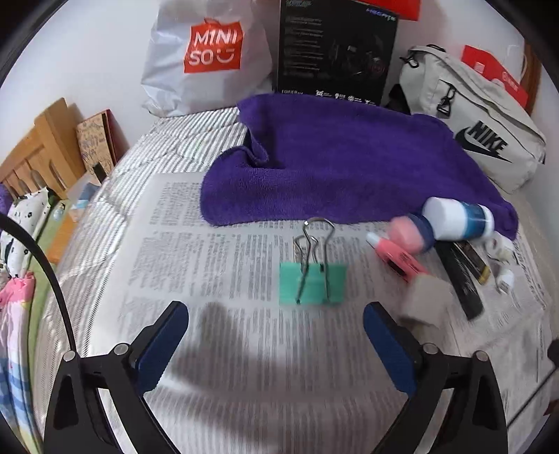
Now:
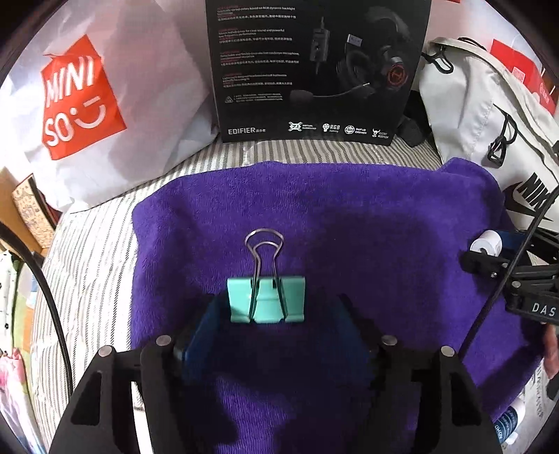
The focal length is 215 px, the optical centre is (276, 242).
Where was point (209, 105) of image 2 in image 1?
[272, 75]
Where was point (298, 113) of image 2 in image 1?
[321, 85]
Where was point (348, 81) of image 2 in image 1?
[348, 70]
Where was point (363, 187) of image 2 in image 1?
[351, 110]
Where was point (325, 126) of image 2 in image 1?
[336, 95]
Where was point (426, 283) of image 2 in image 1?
[388, 149]
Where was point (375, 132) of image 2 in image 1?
[366, 101]
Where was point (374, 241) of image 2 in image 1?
[357, 131]
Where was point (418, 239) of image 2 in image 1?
[384, 136]
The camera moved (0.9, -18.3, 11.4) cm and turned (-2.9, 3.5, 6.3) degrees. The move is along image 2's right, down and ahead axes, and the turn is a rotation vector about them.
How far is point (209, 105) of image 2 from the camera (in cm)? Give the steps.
Match in image 1: (272, 75)
Lens distortion: too large to triangulate
Estimated depth ≈ 18.1 cm
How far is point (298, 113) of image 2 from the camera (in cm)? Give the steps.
Match in image 1: (321, 85)
Lens distortion: too large to triangulate
Estimated depth ≈ 19.2 cm
